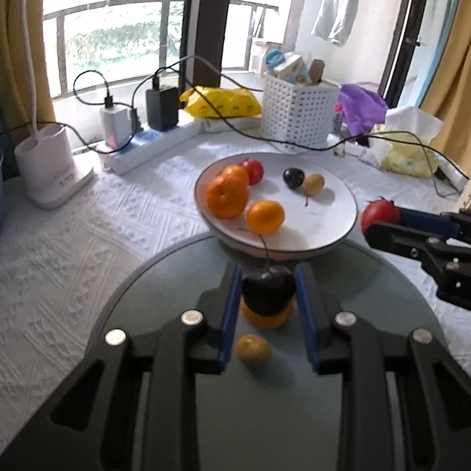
If the photo is rotated 180 degrees, on which side of the orange near (227, 195) does the red fruit near (382, 210) appear, left or right? left
Suppose a detector swapped the horizontal pixel positions of the orange near (227, 195) and the red fruit near (382, 210), with x growing rightward. Would the x-value it gives the orange near (227, 195) be too small or too large? too large
